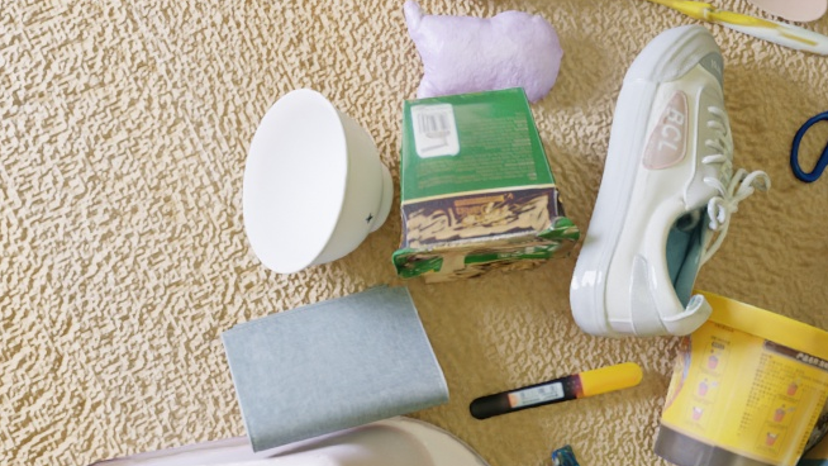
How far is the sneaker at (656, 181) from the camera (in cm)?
75.6
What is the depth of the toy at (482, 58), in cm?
80.0
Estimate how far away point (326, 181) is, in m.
0.733
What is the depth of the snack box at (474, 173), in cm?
76.0
